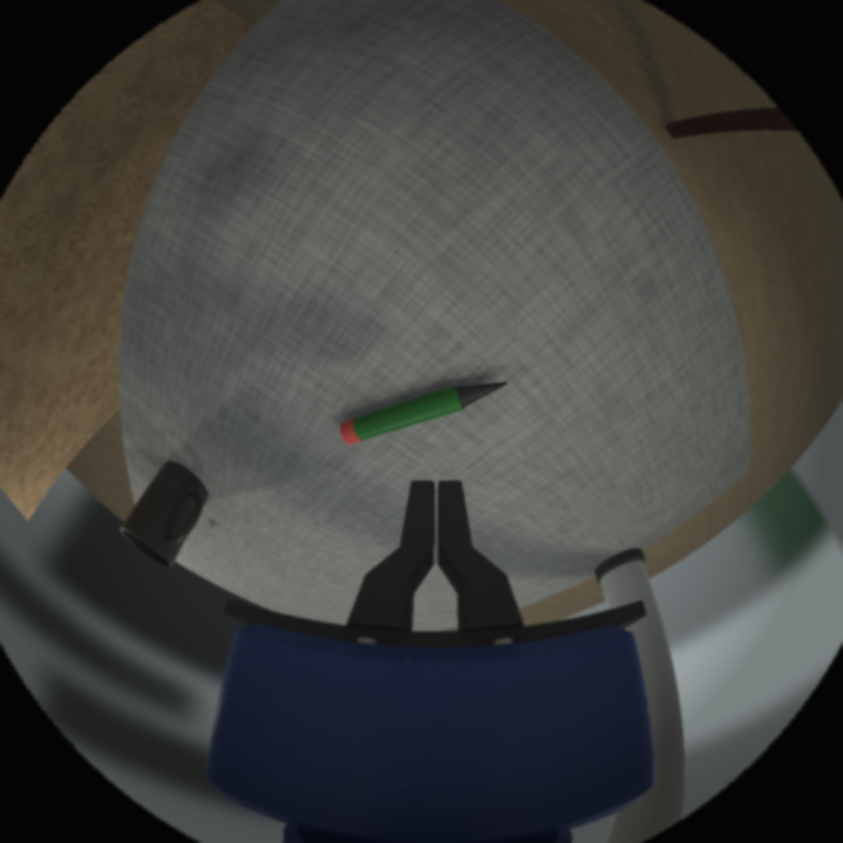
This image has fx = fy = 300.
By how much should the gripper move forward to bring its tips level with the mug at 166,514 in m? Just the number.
0.033
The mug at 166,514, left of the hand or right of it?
left
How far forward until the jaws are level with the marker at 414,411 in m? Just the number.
0.082
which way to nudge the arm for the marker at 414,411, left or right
left
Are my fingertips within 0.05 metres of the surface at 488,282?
nope
